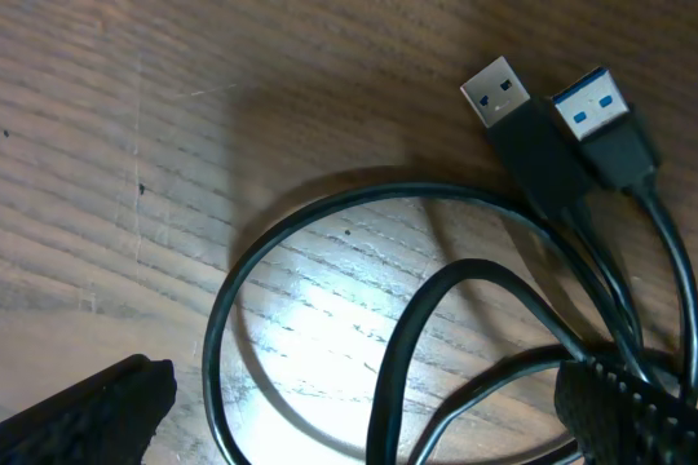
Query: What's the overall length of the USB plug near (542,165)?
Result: At its longest, the USB plug near (542,165) measures roughly 0.040 m.
